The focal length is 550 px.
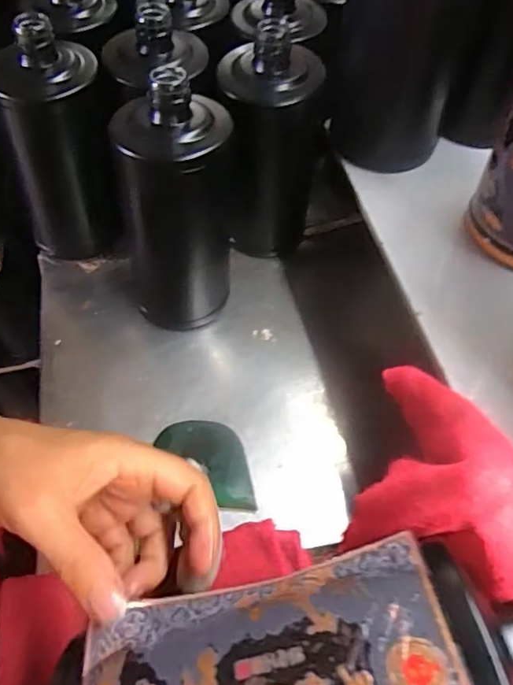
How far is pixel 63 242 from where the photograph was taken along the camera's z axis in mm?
467

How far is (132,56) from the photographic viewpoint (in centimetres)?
36.3

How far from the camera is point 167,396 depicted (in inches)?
16.28

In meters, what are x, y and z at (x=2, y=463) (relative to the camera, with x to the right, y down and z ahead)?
(-0.115, 0.053, 0.251)

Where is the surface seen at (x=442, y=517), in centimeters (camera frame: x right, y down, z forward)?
(8.0, 7.3, 25.2)

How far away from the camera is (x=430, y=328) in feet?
1.060

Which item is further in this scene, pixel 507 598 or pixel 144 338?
pixel 144 338

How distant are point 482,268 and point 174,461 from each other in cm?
22.0

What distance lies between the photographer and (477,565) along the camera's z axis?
0.242 metres

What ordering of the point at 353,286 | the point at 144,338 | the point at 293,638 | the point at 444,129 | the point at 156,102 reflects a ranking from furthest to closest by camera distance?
the point at 353,286
the point at 144,338
the point at 444,129
the point at 156,102
the point at 293,638

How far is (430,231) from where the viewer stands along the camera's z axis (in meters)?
0.359

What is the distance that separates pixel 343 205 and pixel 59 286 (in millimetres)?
281

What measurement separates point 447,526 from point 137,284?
1.028 ft

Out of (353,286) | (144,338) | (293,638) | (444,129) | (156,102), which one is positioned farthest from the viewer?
(353,286)

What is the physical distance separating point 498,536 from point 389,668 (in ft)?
0.223

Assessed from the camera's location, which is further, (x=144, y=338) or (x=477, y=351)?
(x=144, y=338)

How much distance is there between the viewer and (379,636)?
0.685ft

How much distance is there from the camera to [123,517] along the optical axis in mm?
297

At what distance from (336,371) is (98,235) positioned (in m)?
0.270

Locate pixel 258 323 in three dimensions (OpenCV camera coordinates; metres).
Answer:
(0.001, -0.020, 0.459)

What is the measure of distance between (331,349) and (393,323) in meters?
0.070

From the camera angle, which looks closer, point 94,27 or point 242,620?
point 242,620

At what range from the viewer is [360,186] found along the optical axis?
38.7 centimetres
